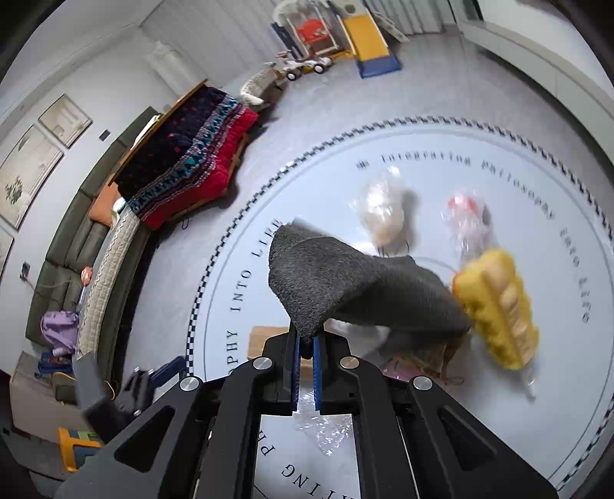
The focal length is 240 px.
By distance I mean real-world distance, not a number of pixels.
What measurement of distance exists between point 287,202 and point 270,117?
185.6 cm

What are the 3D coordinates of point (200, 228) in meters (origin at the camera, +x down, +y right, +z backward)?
(-0.197, -0.694, -1.441)

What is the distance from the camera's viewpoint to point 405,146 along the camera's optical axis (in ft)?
1.22

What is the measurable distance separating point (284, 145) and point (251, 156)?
292 millimetres

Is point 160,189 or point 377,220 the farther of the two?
point 160,189

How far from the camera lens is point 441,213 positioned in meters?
0.28

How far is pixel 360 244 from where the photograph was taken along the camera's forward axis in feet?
1.07

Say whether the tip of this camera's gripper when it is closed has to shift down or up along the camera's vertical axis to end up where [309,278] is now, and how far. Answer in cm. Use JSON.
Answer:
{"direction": "up", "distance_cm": 2.7}

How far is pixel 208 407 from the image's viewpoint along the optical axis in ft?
0.21

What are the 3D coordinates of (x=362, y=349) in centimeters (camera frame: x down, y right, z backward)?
(10.4, 6.4, -25.2)

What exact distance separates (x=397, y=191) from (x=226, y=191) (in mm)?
1410

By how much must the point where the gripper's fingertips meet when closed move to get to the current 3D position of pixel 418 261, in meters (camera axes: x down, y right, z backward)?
(-0.033, 0.140, -0.145)

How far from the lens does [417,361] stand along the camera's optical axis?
0.20 metres

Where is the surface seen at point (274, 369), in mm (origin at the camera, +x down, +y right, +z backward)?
(41, -12, -81)

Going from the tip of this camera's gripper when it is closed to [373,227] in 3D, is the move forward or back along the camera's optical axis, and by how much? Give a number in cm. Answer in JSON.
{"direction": "forward", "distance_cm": 17.0}

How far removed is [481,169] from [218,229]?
4.279ft

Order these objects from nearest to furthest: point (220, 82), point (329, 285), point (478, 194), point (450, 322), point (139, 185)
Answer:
point (329, 285), point (450, 322), point (478, 194), point (139, 185), point (220, 82)

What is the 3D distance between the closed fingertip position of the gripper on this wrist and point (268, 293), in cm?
24.2

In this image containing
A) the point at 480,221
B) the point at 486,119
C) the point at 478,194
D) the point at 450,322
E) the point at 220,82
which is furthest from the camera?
the point at 220,82

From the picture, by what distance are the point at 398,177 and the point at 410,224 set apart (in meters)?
0.07

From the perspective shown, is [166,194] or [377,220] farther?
[166,194]

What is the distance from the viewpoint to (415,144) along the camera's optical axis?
363mm

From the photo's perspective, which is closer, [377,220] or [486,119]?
[377,220]

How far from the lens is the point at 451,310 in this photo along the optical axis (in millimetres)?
158

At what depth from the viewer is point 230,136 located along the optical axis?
148.8cm

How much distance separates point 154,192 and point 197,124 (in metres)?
0.55

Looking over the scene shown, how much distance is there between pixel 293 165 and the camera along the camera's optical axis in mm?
499
